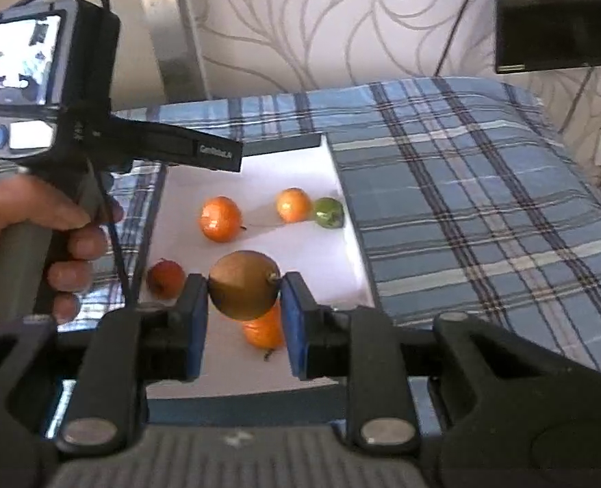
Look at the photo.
(1) Say which is nearer to the lens: pixel x=548, y=376 or pixel x=224, y=52.
Solution: pixel x=548, y=376
(2) What distance separates pixel x=107, y=43 from the camera (inches)? Digits only.
Solution: 8.6
(3) Can you tell how far pixel x=155, y=37 is from the camera (inches)? Digits only.
Solution: 26.0
(4) Where along the depth axis is pixel x=0, y=28, counting from the camera (inches)? Digits only.
Solution: 8.2
(5) How far apart are pixel x=227, y=321 and pixel x=548, y=376 in real space, point to point (inches)? Digits only.
Solution: 12.9
(6) Pixel x=110, y=332 nearer to the lens than pixel x=227, y=321?
Solution: yes
(7) How far apart, point to point, are pixel x=224, y=52 and pixel x=107, y=43 (inches)? Digits only.
Solution: 22.1
(8) Tell me the distance between pixel x=110, y=332 and pixel x=155, y=37. Report lengths in inches. Digits only.
Solution: 26.6
